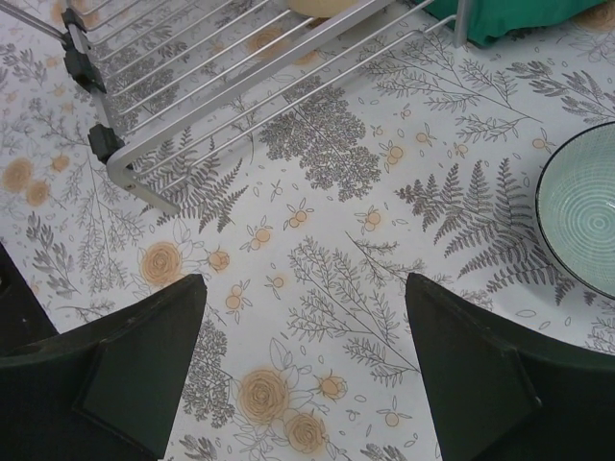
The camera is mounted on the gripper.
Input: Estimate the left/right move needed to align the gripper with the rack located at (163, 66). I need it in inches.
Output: I'd say 5.9 inches to the left.
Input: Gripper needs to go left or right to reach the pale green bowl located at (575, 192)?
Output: Right, that's it.
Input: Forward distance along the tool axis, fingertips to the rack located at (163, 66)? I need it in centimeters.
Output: 30.6 centimeters from the fingertips.
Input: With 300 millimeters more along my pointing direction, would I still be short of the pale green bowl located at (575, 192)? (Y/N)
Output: N
